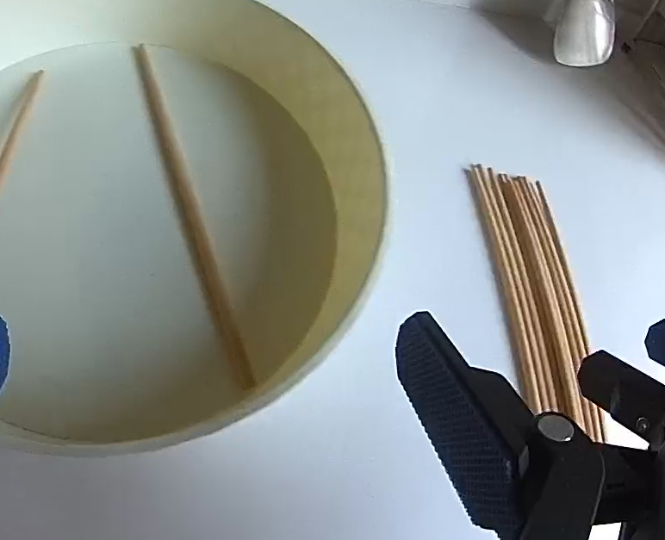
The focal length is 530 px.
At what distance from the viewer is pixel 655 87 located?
548 mm

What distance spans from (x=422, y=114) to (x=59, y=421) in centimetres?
33.0

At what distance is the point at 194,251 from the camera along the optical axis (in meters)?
0.269

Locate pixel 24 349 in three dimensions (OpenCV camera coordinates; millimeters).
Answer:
(-143, 43, 221)

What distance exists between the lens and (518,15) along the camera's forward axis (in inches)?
20.45

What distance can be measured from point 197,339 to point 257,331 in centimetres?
3.0

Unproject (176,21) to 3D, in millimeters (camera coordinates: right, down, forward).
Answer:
(-99, -164, 310)

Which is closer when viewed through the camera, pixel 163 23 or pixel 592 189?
pixel 163 23

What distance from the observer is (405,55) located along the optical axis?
42.9cm

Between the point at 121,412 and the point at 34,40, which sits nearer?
the point at 121,412

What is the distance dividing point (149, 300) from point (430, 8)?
1.318 ft

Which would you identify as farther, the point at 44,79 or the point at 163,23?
the point at 163,23

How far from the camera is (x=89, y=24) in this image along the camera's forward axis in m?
0.297

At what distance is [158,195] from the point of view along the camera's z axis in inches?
10.92

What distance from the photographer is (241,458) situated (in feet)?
0.839

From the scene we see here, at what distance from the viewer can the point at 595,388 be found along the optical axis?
0.175 meters

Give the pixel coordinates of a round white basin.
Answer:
[363, 148]

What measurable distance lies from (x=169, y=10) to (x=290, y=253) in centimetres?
17.9
